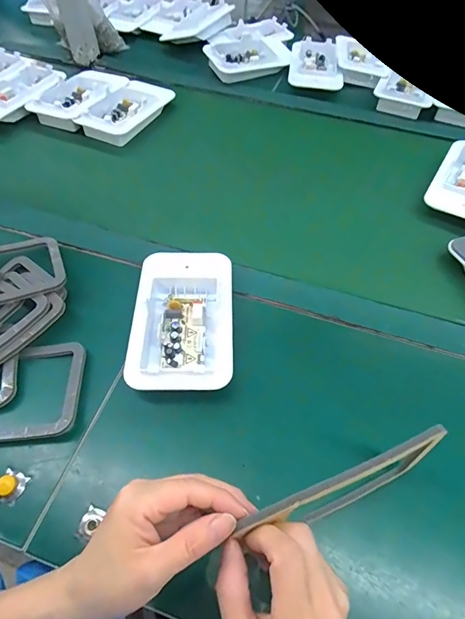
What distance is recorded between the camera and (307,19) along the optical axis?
1300 millimetres

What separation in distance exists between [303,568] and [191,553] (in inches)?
2.58

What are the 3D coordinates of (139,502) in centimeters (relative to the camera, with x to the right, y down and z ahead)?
(-5.6, 11.7, 23.2)

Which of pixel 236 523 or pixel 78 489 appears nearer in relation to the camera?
pixel 236 523

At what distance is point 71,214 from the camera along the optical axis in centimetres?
63.8

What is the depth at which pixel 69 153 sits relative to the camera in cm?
65.3

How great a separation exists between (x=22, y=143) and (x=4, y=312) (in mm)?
397

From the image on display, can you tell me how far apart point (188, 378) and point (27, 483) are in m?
0.165

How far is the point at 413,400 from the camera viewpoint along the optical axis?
494mm

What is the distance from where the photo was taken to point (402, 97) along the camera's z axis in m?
0.701

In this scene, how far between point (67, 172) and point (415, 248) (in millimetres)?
561

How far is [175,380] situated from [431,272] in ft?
1.265

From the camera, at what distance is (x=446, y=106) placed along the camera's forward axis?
704 millimetres

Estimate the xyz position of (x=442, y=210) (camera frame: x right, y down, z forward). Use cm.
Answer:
(29.3, -13.8, 53.4)

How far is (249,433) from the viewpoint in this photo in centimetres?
53.0

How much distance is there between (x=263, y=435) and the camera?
53.0 centimetres

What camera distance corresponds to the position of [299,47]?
2.706 feet

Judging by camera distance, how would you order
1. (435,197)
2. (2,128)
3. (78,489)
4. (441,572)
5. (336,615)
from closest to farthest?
(336,615) < (78,489) < (441,572) < (435,197) < (2,128)

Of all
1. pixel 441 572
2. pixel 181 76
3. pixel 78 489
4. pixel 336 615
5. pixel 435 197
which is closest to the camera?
pixel 336 615

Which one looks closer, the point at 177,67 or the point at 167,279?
the point at 167,279

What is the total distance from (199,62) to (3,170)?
1.583 feet

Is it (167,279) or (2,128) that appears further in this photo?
(2,128)

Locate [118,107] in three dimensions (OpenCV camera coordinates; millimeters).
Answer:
(-201, -355, 672)
